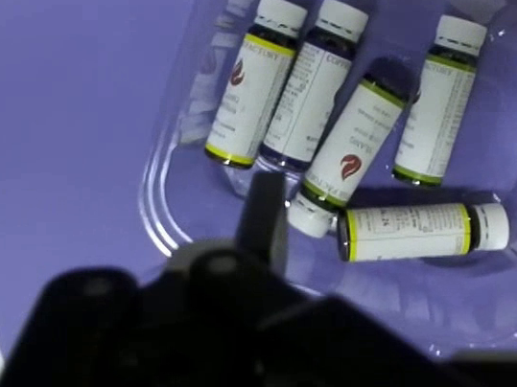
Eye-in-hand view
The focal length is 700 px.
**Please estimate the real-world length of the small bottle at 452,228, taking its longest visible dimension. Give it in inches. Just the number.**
3

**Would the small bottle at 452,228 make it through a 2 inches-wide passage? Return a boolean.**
True

